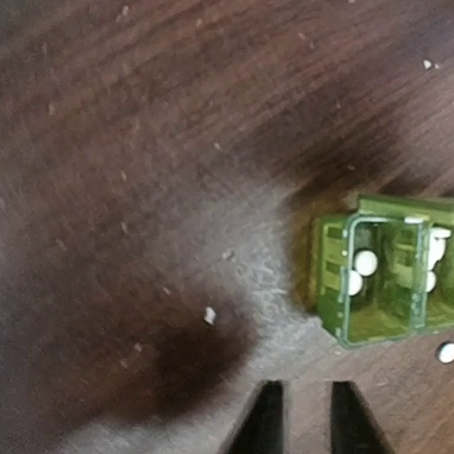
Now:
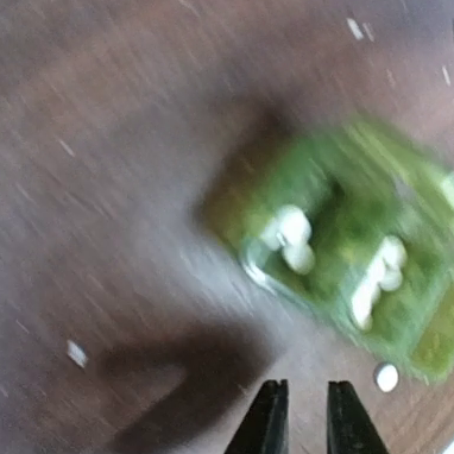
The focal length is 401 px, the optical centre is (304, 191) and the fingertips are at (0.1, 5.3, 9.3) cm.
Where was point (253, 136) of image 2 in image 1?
[353, 141]
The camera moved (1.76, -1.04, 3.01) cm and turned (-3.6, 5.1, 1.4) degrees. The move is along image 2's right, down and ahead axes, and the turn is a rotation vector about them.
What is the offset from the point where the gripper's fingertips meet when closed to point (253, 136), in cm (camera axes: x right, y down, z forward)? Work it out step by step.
Match in image 1: (353, 141)
Lens distortion: small
Without the rotation = (353, 141) rotated by (3.6, -5.1, -1.4) degrees = (316, 115)
Disparity in x = 316 - 253 = 63 px
Pixels from centre = 316 - 304 = 12 px
Depth = (focal length * move right - pixels from centre * move ahead) / disparity = (401 * 1.76 - 12 * 3.01) / 63 = (705.76 - 36.12) / 63 = 669.64 / 63 = 10.6 cm
Right of the camera = (x - centre x) * depth / focal length = (253 - 304) * 10.6 / 401 = -1.3 cm
Down from the camera = (y - centre y) * depth / focal length = (136 - 191) * 10.6 / 401 = -1.5 cm
From the fingertips = (right, down, depth) - fingertips = (-1.3, -1.5, 10.6) - (0.1, 5.3, 9.3) = (-1.4, -6.8, 1.3) cm
Between the fingers? no
